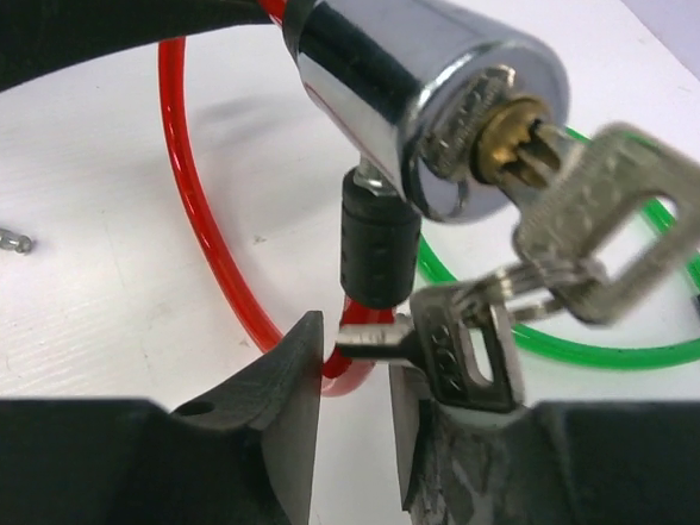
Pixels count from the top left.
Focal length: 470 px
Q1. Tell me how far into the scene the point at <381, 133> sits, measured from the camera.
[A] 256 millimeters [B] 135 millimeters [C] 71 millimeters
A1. [C]

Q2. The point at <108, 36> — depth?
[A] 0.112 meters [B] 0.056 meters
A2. [A]

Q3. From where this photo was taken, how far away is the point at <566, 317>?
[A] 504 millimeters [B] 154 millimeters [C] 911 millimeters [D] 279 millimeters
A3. [D]

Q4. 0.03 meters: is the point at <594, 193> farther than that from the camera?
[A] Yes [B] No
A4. [A]

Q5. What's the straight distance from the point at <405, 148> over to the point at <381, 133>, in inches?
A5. 0.2 inches

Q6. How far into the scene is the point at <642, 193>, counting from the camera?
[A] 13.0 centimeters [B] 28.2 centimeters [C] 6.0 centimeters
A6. [C]

